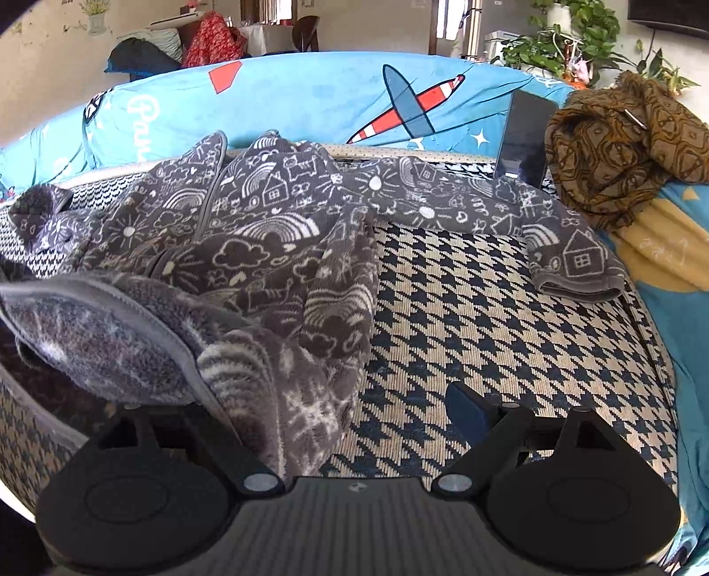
Looking at the spot at (482, 351) and the spot at (425, 73), what sits nearer the lens is the spot at (482, 351).
Along the optical axis, the spot at (379, 198) is offset behind the spot at (499, 382) by 12 cm.
The spot at (346, 57) and the spot at (499, 382) are 49 cm apart.
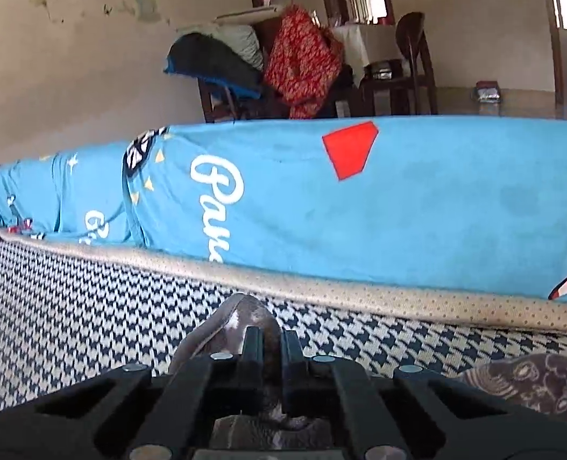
Looking at the spot at (426, 380) and the spot at (284, 162), what sits nearer the lens is the spot at (426, 380).
Along the optical axis, the spot at (230, 70) is offset behind the spot at (538, 158) by 167 cm.
The spot at (493, 63) and the spot at (230, 70) are 285 cm apart.
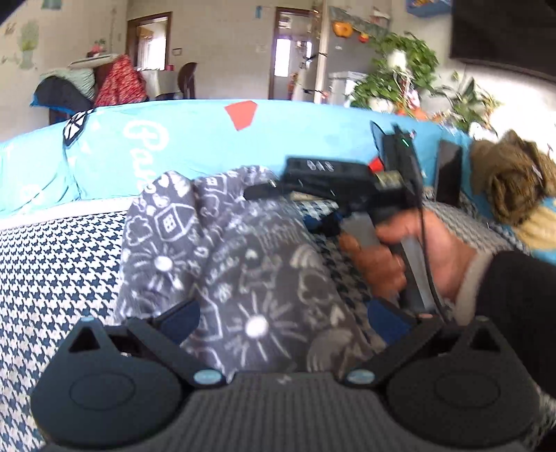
Looking at the spot at (226, 109) and the spot at (195, 51), what sits nearer the lens is the spot at (226, 109).
Along the optical axis, the spot at (270, 64) is offset behind the spot at (94, 104) by 218 cm.
The spot at (226, 109) and the spot at (94, 104) are 175 cm apart.
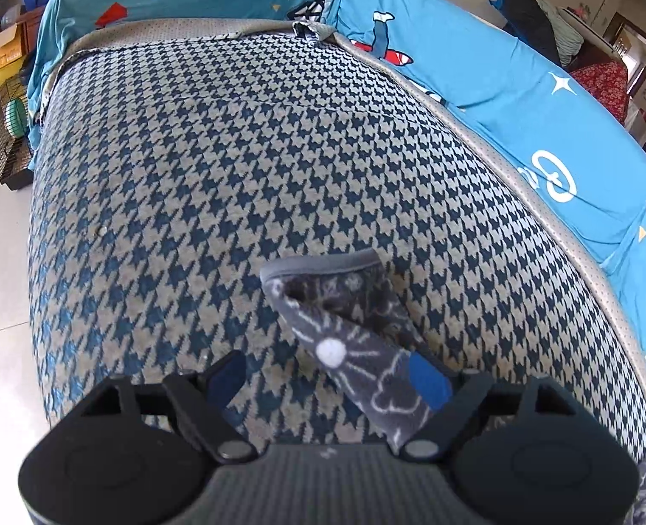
Looking at the spot at (425, 320) and the spot at (95, 99), what sits nearer the lens is the spot at (425, 320).
Along the optical axis, the spot at (413, 302) is offset behind the spot at (387, 504) by 18 cm.
The spot at (425, 320) and the spot at (95, 99) are 43 cm apart.
